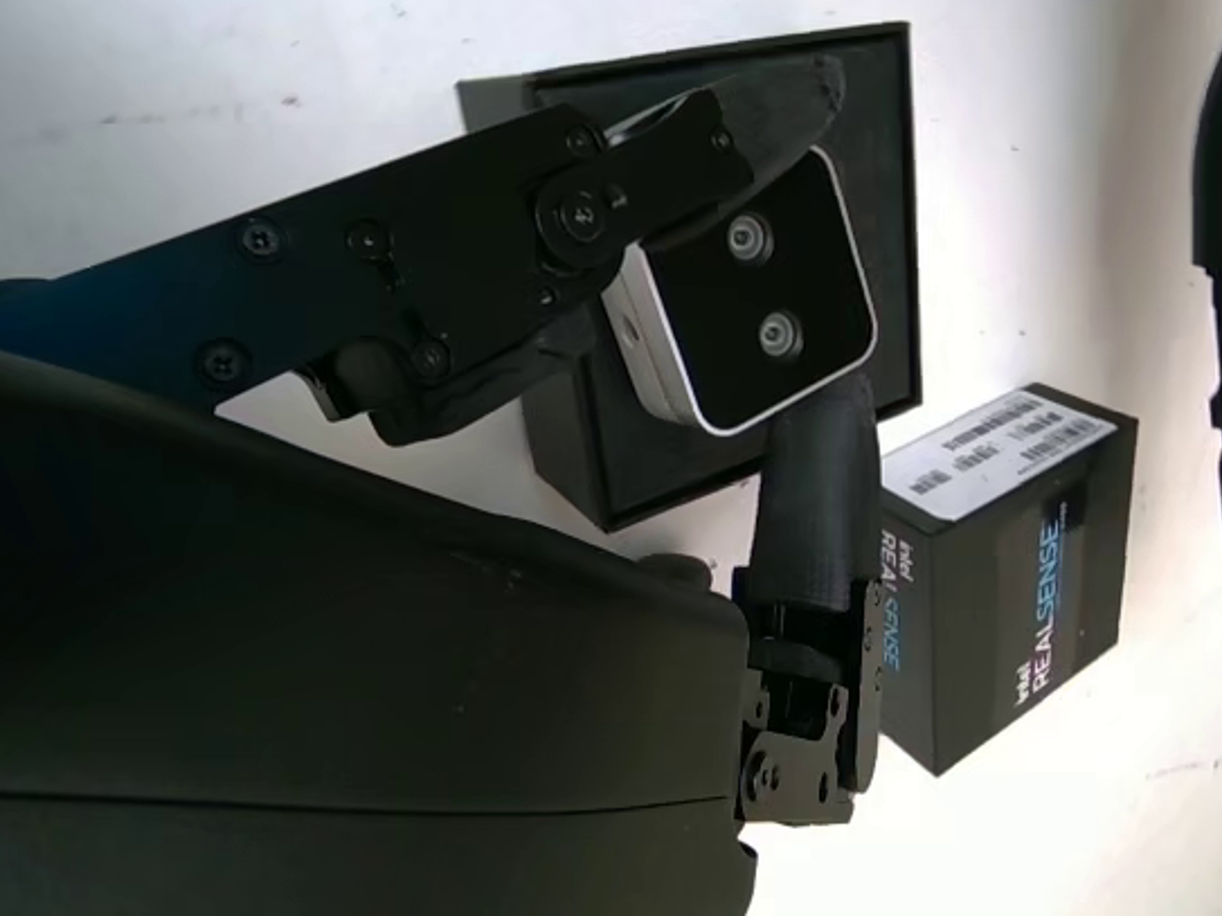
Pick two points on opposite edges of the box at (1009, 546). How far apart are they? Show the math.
Actual size ≈ 10.2 cm
Endpoints: (1009, 394), (1009, 723)
Size in the image = 723 − 394 = 329 px
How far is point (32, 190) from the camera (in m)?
0.145
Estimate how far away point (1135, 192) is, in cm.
29.2
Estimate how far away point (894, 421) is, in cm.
26.6
